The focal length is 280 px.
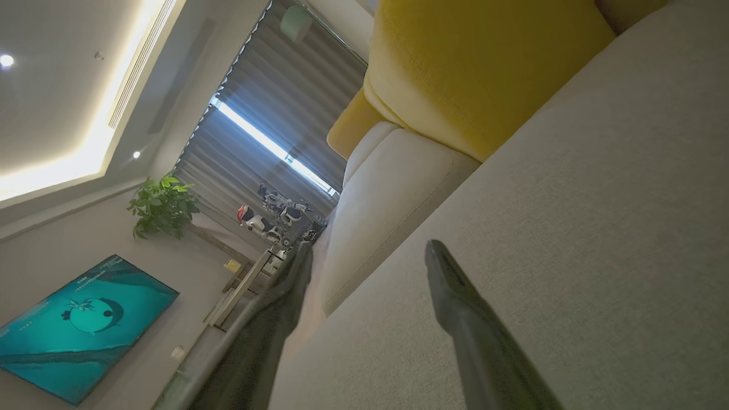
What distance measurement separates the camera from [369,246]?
713 millimetres

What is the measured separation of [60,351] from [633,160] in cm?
298.7

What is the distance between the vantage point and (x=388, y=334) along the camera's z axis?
330 millimetres

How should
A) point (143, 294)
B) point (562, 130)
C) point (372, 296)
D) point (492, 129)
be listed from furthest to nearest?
1. point (143, 294)
2. point (492, 129)
3. point (372, 296)
4. point (562, 130)

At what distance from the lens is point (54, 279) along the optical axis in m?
2.18

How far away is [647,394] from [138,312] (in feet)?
10.47

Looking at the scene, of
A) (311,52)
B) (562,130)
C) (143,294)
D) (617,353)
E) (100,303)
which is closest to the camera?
(617,353)

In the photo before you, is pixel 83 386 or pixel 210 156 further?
pixel 210 156

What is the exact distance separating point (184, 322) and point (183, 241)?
117.6cm

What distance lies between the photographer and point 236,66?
133.23 inches

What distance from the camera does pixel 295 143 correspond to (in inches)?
145.97

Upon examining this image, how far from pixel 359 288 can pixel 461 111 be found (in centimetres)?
39.0

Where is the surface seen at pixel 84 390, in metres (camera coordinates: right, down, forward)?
(-1.882, 1.093, 1.771)

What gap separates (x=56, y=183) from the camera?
2511mm

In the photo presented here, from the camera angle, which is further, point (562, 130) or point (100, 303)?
point (100, 303)

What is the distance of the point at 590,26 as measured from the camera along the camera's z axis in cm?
46.4

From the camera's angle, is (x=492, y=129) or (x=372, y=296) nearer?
(x=372, y=296)

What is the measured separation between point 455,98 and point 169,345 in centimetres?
299.2

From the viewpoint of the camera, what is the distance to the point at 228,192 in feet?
12.98

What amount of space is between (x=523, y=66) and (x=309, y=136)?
346.4 cm

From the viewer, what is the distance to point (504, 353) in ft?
0.20

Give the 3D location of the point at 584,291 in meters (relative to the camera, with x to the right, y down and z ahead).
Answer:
(0.148, 0.043, 0.185)

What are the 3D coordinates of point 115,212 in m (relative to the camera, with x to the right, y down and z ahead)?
(-2.825, -0.177, 3.092)
